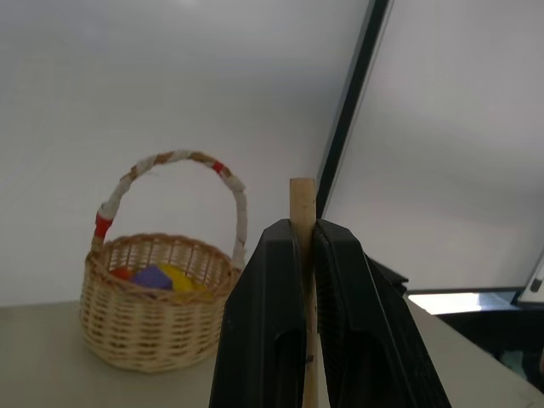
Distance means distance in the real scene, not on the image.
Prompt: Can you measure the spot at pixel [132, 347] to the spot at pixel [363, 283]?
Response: 38.3 cm

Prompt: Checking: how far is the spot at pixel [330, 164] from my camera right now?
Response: 88.7 cm

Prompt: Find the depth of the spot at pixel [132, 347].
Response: 37.5 cm

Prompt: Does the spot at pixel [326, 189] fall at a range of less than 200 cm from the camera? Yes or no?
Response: yes

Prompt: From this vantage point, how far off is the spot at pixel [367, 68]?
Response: 82.2 cm

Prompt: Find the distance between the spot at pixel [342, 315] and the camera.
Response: 6.2 cm

